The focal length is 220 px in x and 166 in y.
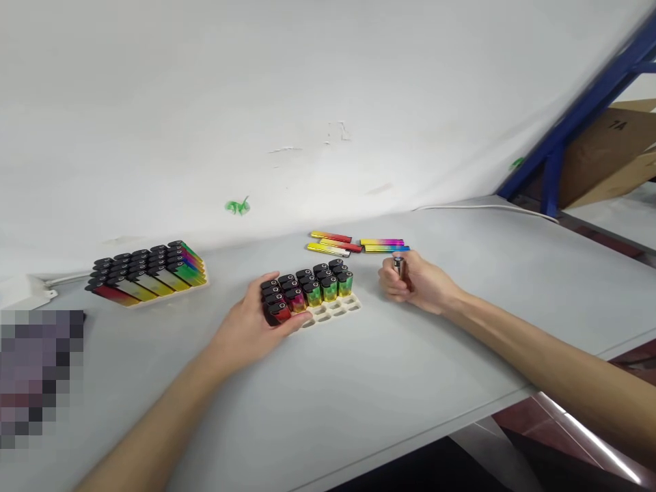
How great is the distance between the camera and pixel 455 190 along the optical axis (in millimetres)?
521

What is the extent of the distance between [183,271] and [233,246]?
0.13 m

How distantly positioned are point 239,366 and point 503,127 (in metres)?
0.63

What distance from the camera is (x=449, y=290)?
0.842 feet

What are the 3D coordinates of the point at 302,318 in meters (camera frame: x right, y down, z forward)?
(-0.032, 0.118, 0.262)

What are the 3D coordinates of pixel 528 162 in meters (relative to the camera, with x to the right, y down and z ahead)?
(0.442, -0.243, 0.504)

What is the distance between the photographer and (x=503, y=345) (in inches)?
9.73

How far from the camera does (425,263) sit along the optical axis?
0.893 ft

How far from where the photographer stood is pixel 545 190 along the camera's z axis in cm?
49.9

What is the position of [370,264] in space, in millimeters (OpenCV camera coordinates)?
(76, 44, 399)

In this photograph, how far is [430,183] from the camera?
1.557 ft

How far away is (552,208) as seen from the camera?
516 mm

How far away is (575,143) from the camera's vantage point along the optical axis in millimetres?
447

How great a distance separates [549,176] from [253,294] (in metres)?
0.66

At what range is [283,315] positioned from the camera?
24.7 cm

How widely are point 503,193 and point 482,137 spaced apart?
25.8 cm
